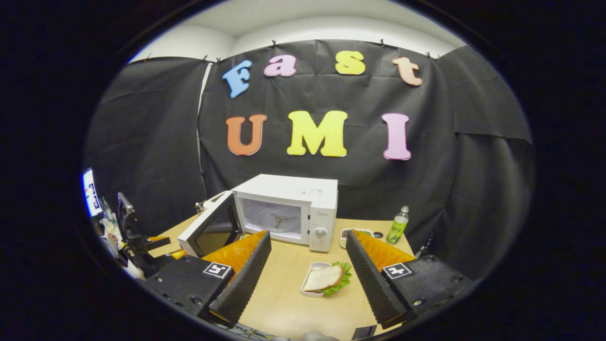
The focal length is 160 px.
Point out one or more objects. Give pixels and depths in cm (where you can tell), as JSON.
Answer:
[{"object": "open door", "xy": [213, 229]}, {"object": "green bottle", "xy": [398, 225], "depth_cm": 48.9}, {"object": "small dish", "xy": [344, 237]}, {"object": "sandwich", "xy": [325, 278]}, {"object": "open oven", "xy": [288, 210], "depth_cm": 70.8}]

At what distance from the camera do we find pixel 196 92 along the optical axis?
0.797 meters

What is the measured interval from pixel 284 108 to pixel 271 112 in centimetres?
9.1

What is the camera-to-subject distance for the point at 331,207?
46.6 cm

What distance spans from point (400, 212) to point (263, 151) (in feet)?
2.841

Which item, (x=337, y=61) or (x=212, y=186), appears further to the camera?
(x=212, y=186)

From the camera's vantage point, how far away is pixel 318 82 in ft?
2.570

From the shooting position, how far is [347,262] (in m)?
0.465

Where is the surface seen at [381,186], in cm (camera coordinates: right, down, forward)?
(45.0, 8.3, 81.3)

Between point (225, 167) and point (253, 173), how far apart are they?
249 millimetres

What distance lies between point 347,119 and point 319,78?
355mm

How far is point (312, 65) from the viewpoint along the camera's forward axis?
75.1 cm

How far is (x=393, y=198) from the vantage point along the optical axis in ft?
2.626

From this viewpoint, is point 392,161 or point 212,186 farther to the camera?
point 212,186

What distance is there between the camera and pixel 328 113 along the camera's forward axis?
82.9cm

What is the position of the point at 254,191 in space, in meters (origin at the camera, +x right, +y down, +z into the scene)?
(-0.203, 0.078, 0.582)

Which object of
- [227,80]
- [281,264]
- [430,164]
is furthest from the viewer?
[227,80]

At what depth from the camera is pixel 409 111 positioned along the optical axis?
66.0cm
